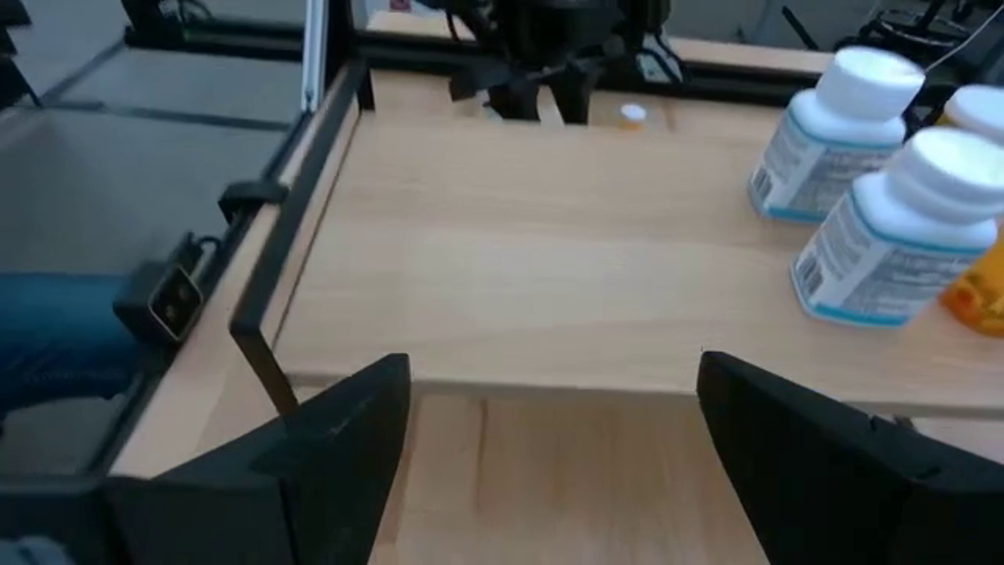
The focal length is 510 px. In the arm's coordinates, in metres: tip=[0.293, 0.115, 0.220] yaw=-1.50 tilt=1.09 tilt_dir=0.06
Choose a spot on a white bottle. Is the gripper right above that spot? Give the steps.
White bottle: pixel (841, 127)
Where the gripper would land: (525, 505)
Error right in the image ≈ 0.150 m
Error up in the image ≈ 0.155 m
Image right, in the arm's axes = (cos(yaw), sin(yaw)) = (cos(-1.50), sin(-1.50)) = (0.071, -0.997)
Image up, in the arm's axes = (-sin(yaw), cos(yaw)) = (0.997, 0.071)
Move = error right * image right + error up * image up = 0.150 * (0.071, -0.997) + 0.155 * (0.997, 0.071) = (0.165, -0.139) m
Goal = tip + move = (0.293, 0.115) + (0.165, -0.139) = (0.458, -0.024) m
Distance to move = sqrt(0.165^2 + (-0.139)^2) = 0.216 m
Lined up (within 0.02 m)? 0.216 >= 0.02, so no
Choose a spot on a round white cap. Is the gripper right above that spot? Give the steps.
Round white cap: pixel (869, 83)
Where the gripper would land: (525, 505)
Error right in the image ≈ 0.151 m
Error up in the image ≈ 0.157 m
Image right, in the arm's axes = (cos(yaw), sin(yaw)) = (cos(-1.50), sin(-1.50)) = (0.071, -0.997)
Image up, in the arm's axes = (-sin(yaw), cos(yaw)) = (0.997, 0.071)
Move = error right * image right + error up * image up = 0.151 * (0.071, -0.997) + 0.157 * (0.997, 0.071) = (0.167, -0.139) m
Goal = tip + move = (0.293, 0.115) + (0.167, -0.139) = (0.460, -0.024) m
Distance to move = sqrt(0.167^2 + (-0.139)^2) = 0.217 m
Lined up (within 0.02 m)? 0.217 >= 0.02, so no
